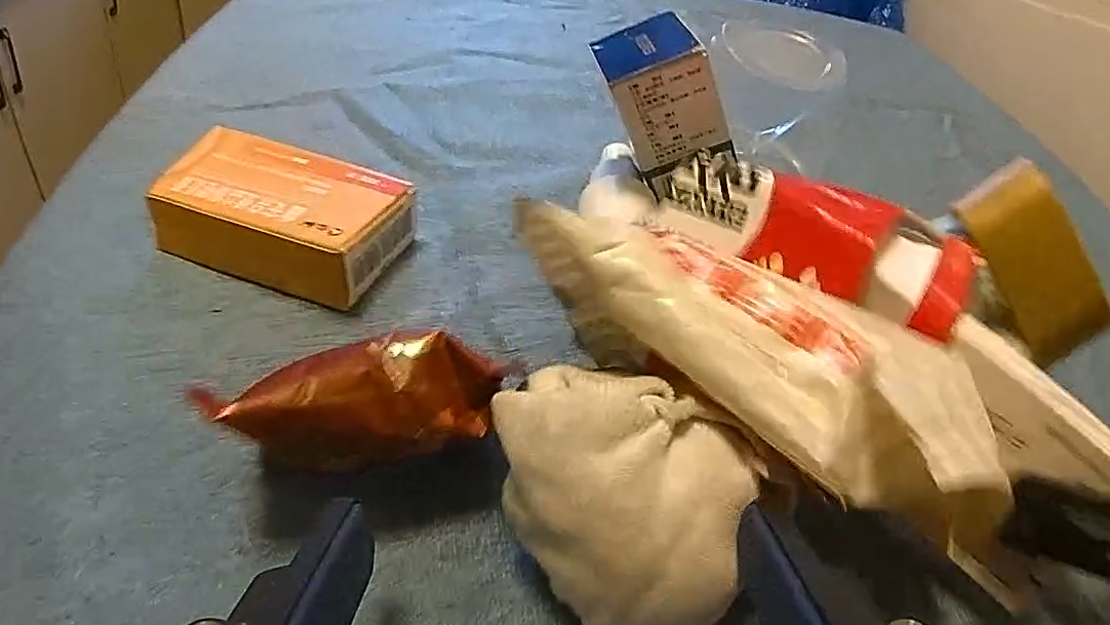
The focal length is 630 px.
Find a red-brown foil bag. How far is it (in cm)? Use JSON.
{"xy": [355, 406], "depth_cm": 12.5}
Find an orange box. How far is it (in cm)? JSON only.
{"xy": [283, 212], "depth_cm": 19.1}
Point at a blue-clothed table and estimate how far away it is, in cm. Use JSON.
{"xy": [150, 479], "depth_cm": 14.5}
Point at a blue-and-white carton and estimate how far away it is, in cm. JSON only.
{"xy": [664, 99], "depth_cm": 19.3}
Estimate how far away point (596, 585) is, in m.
0.12
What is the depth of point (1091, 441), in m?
0.10
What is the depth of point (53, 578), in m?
0.12
